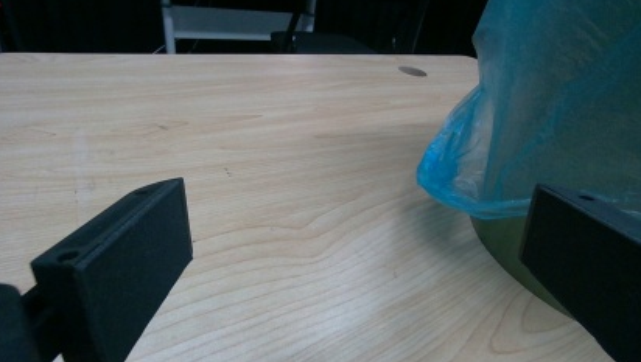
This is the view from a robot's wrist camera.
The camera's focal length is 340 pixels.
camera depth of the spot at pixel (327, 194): 10.2 inches
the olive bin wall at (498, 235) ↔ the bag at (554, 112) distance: 3.8 inches
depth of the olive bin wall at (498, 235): 8.8 inches
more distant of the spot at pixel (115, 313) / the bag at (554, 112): the bag at (554, 112)
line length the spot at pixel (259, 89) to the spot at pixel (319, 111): 3.2 inches
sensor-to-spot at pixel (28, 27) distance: 62.2 inches
